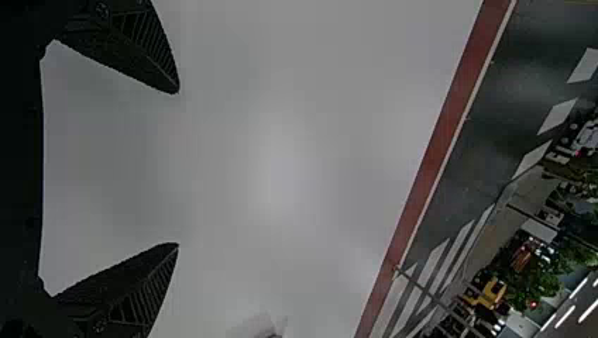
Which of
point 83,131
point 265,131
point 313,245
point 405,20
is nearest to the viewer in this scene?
point 83,131

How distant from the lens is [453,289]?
7.065 meters

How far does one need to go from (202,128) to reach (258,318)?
0.315 m

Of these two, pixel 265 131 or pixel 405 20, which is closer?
pixel 265 131

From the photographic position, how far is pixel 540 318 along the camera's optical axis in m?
9.804

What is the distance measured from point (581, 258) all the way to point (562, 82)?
8121 mm

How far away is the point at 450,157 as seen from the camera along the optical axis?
305.1 centimetres

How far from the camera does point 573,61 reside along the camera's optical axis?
4550 mm

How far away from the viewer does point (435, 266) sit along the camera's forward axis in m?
4.917

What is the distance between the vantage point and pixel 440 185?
327.9cm

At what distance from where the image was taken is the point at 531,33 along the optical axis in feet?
9.470

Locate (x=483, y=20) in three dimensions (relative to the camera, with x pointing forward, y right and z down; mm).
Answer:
(2177, 1323, -1064)

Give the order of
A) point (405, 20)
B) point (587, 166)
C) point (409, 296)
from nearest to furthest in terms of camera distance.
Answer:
point (405, 20) < point (409, 296) < point (587, 166)

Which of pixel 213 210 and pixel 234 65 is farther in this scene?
pixel 213 210

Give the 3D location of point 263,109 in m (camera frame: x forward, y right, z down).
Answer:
(0.266, -0.031, -0.051)

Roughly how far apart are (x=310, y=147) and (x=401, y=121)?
0.548 feet

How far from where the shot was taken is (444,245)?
471.1 centimetres

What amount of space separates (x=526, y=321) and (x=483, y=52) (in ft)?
37.010

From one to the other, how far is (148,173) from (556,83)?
19.620 ft

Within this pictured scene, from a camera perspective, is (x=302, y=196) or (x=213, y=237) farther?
(x=302, y=196)

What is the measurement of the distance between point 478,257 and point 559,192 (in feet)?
10.912

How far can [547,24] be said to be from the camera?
3.080 m

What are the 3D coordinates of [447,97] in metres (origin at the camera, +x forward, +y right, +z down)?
(2.398, 1.172, -0.553)
